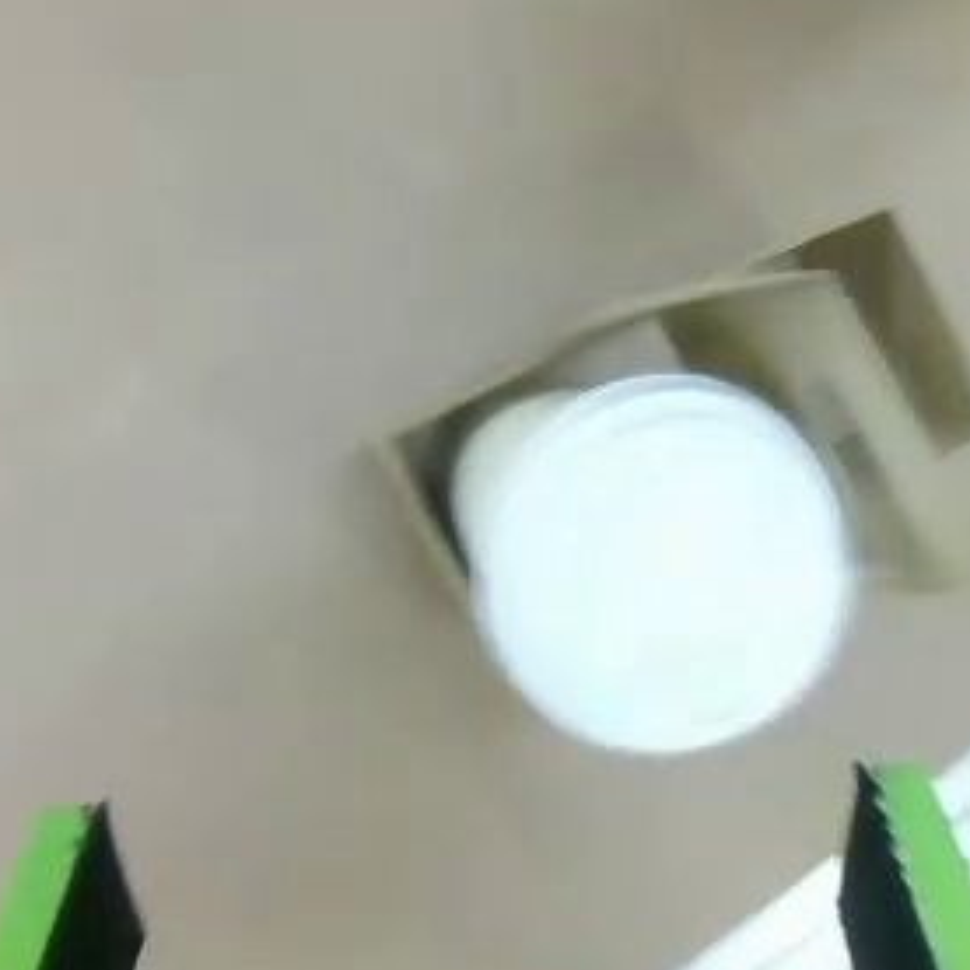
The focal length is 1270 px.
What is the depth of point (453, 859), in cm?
46.3
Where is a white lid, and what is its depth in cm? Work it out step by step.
Pixel: (663, 562)
Opposite edges: (492, 650), (827, 482)
Apparent span = √((827 - 492)² + (650 - 482)²) = 375 px
Physical span ≈ 8.8 cm
Depth = focal length · physical span / apparent span = 1270 · 8.8 / 375 = 29.8 cm
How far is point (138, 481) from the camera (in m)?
0.45
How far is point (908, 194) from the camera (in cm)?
48.3
